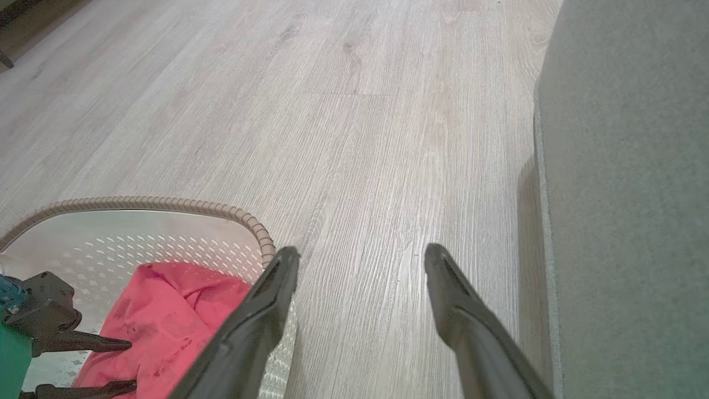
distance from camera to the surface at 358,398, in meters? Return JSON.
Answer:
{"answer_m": 0.300}
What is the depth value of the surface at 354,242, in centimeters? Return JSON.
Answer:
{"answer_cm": 40.1}
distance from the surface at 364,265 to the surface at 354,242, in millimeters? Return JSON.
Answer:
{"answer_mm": 34}
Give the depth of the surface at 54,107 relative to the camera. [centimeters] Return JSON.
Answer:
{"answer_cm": 71.3}
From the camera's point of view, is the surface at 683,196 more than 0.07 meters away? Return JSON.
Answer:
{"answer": true}
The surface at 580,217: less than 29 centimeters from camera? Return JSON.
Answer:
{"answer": true}
